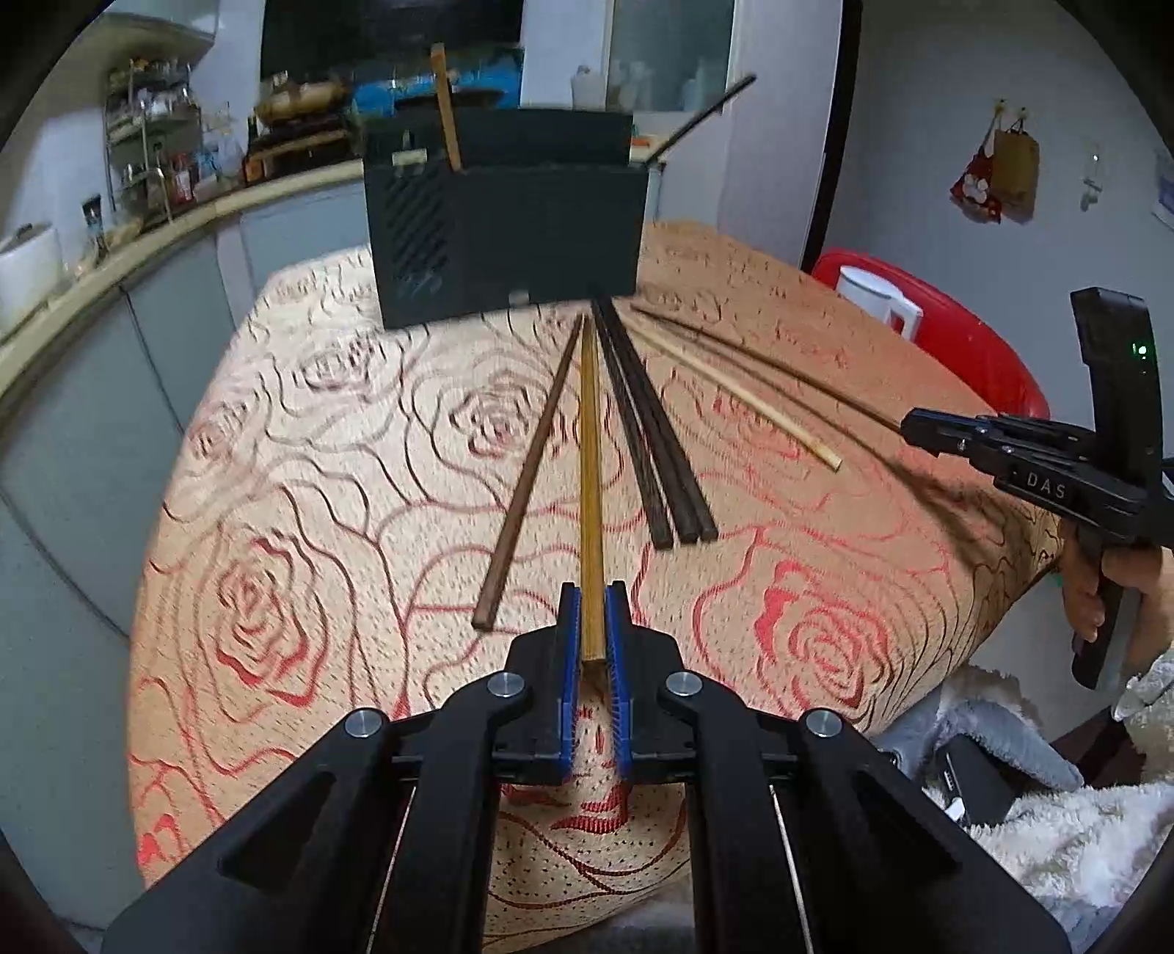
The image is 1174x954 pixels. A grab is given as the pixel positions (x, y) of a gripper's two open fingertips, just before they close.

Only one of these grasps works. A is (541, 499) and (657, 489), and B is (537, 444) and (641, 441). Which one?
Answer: B

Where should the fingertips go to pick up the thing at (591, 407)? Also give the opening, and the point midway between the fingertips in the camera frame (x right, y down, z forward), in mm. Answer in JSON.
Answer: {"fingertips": [[534, 434], [646, 445]], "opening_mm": 54, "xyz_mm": [2, -23, 217]}

